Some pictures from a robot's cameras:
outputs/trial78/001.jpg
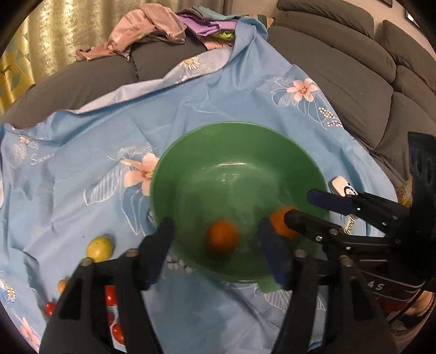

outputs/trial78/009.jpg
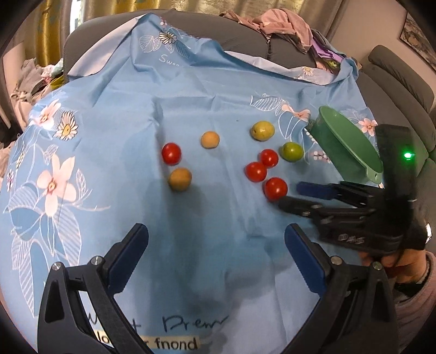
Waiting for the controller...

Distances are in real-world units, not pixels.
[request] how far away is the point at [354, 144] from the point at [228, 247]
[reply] ~430 millimetres
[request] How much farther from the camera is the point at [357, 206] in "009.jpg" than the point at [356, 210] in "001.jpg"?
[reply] 24 millimetres
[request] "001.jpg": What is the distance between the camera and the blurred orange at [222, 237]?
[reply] ~180 millimetres
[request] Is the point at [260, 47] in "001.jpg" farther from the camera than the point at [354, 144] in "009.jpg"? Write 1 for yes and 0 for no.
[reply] 1
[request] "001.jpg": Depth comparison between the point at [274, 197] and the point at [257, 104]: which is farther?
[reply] The point at [257, 104]
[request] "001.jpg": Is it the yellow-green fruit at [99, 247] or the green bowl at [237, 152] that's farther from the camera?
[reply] The green bowl
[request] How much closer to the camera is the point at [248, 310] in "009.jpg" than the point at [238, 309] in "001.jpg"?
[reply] 22 millimetres
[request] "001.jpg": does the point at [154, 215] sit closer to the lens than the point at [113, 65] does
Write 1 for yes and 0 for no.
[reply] 1
